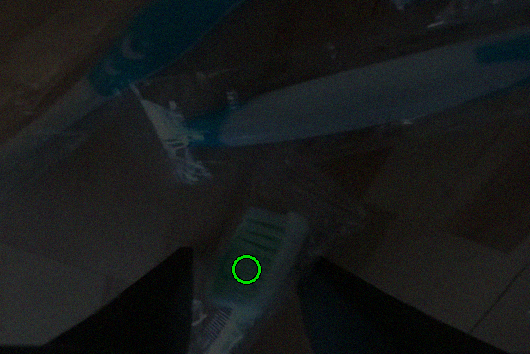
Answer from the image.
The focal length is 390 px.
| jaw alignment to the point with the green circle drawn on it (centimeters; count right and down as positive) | -0.2, -0.8 |
